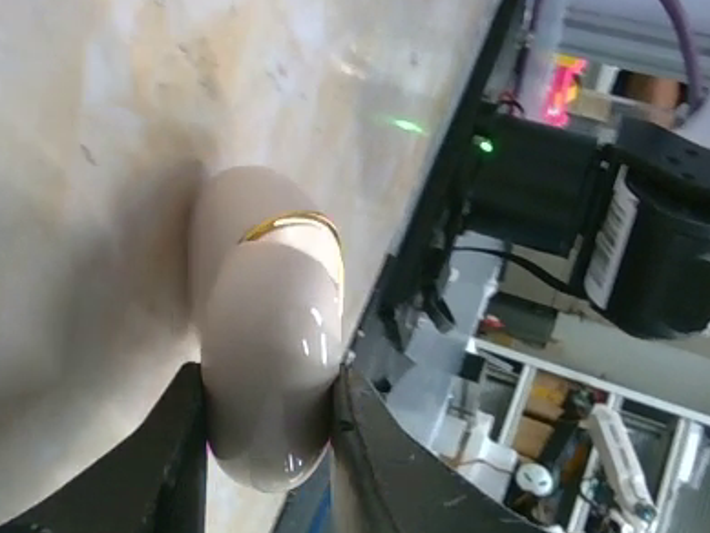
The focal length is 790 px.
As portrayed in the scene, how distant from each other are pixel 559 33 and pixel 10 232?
1.902 ft

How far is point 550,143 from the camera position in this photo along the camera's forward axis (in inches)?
15.39

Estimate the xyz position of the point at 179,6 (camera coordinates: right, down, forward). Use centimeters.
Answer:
(-2.9, -4.3, 12.8)

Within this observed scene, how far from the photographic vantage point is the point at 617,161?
372 mm

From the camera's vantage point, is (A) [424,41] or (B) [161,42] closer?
(B) [161,42]

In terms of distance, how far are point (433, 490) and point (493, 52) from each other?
353 millimetres

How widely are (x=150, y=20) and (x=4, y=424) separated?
0.066m

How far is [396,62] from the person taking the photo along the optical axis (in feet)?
0.887

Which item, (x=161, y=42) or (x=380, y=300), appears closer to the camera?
(x=161, y=42)

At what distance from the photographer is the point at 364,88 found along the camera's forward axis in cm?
24.2

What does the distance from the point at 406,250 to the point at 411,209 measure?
0.020 m

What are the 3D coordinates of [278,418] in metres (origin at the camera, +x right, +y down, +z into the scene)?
(-0.012, 0.024, 0.124)

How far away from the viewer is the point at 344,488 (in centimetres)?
11.5

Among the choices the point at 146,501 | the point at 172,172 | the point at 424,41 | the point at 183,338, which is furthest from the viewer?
the point at 424,41

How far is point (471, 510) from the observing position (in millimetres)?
82

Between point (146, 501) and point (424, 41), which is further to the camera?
point (424, 41)

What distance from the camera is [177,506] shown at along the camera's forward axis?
0.267ft

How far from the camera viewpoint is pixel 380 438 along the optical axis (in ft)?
0.350

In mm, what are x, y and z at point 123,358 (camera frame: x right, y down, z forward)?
(-44, 18, 146)

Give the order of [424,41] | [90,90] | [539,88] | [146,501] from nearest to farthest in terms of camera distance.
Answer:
[146,501] → [90,90] → [424,41] → [539,88]

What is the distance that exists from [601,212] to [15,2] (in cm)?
32.9

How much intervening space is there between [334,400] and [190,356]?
0.059m

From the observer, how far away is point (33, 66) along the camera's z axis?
9.8 cm
